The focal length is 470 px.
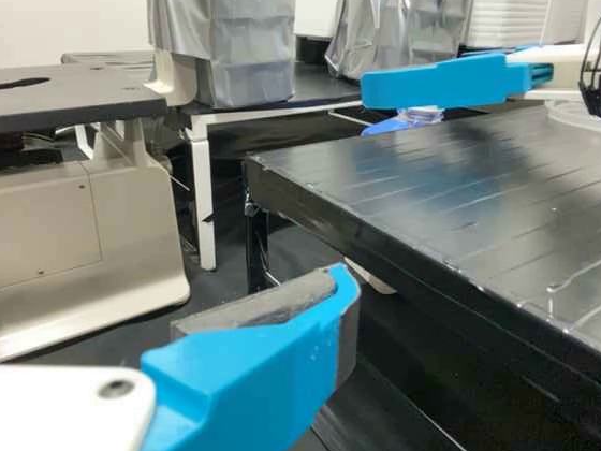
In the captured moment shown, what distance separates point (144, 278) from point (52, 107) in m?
0.17

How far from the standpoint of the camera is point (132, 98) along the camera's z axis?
12.52 inches

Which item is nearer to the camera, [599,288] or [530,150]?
[599,288]

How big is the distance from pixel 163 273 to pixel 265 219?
0.473 feet

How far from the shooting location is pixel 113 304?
1.269 feet

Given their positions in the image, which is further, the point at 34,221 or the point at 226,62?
the point at 226,62

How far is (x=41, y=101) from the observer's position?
304mm

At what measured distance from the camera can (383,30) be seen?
475 millimetres

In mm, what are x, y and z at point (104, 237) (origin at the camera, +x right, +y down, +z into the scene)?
(-154, 10, 367)

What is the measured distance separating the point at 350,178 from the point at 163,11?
0.22 m

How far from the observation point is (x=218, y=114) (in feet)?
1.32

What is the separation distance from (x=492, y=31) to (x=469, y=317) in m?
0.46

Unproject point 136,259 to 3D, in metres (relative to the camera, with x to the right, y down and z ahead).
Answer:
(-0.137, 0.028, 0.389)

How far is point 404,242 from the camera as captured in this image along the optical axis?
0.19 meters

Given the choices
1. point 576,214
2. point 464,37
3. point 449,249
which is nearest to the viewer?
point 449,249

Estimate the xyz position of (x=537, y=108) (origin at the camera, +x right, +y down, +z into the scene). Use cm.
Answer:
(22.2, -11.0, 44.9)

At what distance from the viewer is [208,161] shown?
1.362 feet

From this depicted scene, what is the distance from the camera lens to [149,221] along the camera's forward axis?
0.38 m

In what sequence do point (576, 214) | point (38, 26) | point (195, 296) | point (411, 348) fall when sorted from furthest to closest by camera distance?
point (38, 26) > point (195, 296) > point (411, 348) > point (576, 214)

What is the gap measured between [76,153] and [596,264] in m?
0.79

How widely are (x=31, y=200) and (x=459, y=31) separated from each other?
17.40 inches

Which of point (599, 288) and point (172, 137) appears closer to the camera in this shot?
point (599, 288)

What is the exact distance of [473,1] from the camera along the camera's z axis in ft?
1.67
